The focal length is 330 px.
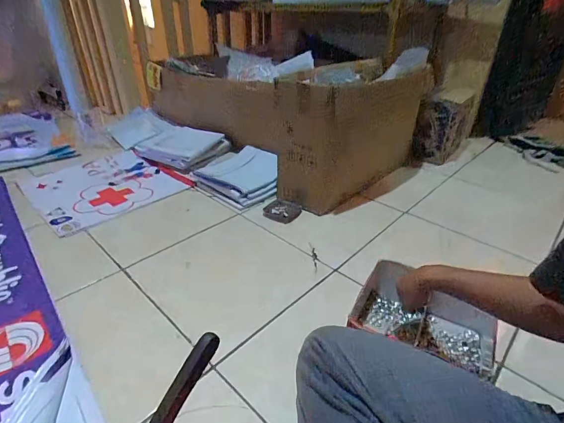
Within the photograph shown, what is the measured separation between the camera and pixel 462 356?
67.3cm

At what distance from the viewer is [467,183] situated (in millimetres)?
1424

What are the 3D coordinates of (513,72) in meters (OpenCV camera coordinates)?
(1.182, -0.708, 1.695)

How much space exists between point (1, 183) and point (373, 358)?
1489 mm

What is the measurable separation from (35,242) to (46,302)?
0.318 meters

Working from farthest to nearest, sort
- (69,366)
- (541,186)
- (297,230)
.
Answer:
(541,186) → (297,230) → (69,366)

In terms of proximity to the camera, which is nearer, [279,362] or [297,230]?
[279,362]

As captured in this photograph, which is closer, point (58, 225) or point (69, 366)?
point (69, 366)

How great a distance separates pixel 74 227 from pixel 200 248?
1.566 feet

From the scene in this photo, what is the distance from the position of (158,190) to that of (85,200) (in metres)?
0.258

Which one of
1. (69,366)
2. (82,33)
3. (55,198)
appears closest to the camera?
(69,366)

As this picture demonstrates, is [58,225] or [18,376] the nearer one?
[18,376]

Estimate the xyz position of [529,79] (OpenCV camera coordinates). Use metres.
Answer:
(1.306, -0.695, 1.753)

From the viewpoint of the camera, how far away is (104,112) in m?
2.506

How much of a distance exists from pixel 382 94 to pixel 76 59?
2.271m

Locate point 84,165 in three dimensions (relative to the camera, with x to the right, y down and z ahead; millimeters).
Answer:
(-886, -205, 1489)

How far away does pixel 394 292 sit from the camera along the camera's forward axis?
2.566 ft

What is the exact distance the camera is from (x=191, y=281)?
0.878 m

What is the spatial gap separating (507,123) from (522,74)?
0.823 ft

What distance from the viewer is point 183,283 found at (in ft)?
2.867

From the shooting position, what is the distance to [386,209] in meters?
1.177

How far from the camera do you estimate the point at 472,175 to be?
1439 mm

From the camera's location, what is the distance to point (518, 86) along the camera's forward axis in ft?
5.671
